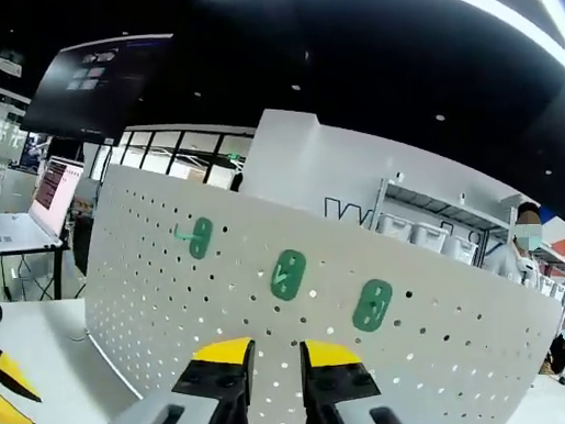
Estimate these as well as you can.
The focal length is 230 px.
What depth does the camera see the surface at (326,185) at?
276.0 centimeters

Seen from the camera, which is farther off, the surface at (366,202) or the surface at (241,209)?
the surface at (366,202)

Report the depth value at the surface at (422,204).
215.3 centimeters

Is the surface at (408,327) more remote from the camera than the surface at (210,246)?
no

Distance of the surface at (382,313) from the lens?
16.4 centimeters

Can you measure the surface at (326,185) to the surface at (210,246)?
262.7 centimeters

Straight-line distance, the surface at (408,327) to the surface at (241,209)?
18.7 centimeters

